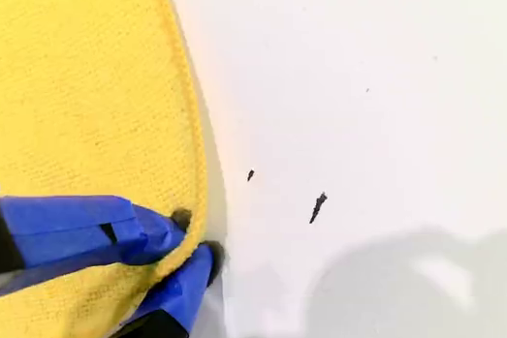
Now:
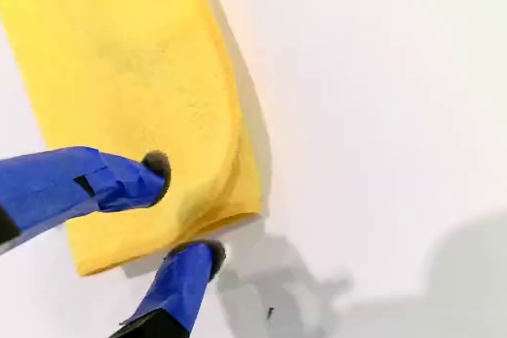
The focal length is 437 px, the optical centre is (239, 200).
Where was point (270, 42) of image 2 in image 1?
out of view
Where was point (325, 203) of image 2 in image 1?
out of view
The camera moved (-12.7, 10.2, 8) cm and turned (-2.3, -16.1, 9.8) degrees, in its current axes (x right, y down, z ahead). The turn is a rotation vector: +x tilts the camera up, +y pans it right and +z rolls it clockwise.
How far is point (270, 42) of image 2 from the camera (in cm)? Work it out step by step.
Same point in image 1: out of view, so can't triangulate
Estimated depth ≈ 18.4 cm
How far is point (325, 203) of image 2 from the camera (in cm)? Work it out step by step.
Same point in image 1: out of view, so can't triangulate
Estimated depth ≈ 18.1 cm
